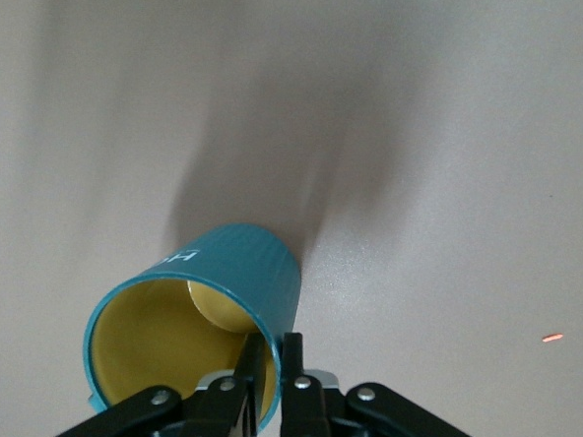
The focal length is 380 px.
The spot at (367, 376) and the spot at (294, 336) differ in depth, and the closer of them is the spot at (294, 336).
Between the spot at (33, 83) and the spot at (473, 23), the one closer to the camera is the spot at (473, 23).
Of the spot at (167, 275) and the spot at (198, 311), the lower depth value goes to the spot at (167, 275).
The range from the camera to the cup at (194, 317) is 22.5cm.
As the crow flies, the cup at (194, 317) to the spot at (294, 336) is 9.1cm.
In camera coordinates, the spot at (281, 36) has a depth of 20.3cm.
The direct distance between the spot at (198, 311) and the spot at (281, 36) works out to 16.4cm.
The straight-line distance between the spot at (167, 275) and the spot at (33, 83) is 16.7cm.
